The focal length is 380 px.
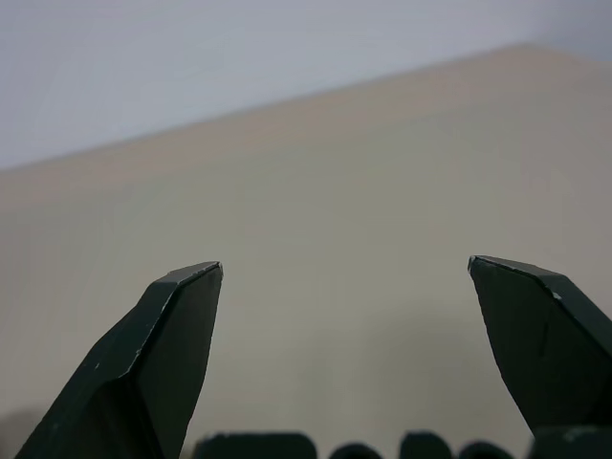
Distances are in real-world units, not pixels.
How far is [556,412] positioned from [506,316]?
2.2cm

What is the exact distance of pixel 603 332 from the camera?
63 millimetres

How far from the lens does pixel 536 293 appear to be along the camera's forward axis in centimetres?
7.4

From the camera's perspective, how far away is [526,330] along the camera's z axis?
0.078 meters

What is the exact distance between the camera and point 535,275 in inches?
2.99

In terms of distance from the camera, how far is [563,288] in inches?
2.85

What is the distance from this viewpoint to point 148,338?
63mm

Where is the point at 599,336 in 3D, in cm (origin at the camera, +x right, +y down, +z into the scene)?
(4.9, 1.8, 6.2)

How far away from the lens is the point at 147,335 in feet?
0.209

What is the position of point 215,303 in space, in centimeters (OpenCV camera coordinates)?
(-2.3, 2.0, 9.9)

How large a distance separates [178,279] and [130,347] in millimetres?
20

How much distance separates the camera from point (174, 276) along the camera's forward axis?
0.274 ft

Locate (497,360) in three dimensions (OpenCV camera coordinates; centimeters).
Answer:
(4.7, 3.1, 8.9)

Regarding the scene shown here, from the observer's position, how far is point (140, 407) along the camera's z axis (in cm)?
6.0
